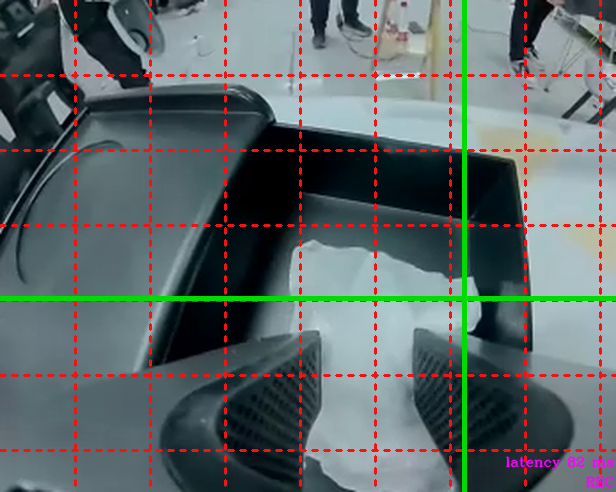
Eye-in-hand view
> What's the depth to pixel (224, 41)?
2.04 m.
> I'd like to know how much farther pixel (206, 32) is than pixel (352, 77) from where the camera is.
0.74 m.
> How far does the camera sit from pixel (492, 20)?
1.63 m.
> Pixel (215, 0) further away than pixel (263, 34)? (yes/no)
Yes.
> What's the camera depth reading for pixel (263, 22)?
2.10 m.
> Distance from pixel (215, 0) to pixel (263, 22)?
1.52 m.
